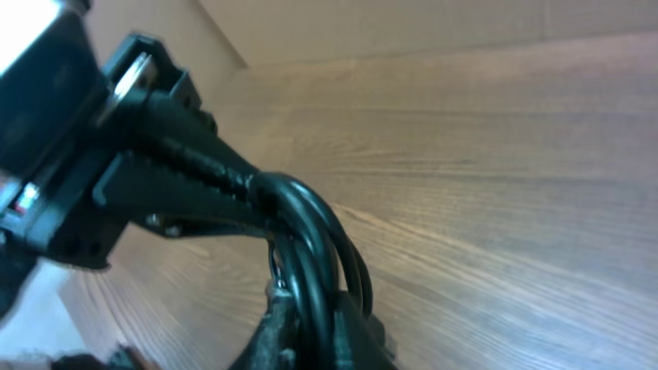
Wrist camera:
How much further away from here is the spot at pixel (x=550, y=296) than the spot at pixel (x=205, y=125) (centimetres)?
Roughly 19.4 centimetres.
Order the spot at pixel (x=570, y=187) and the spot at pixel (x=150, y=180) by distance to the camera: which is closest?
The spot at pixel (x=150, y=180).
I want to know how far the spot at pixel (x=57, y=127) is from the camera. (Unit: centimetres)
Roughly 10.5 centimetres.
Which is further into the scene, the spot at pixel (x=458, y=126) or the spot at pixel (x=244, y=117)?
The spot at pixel (x=244, y=117).
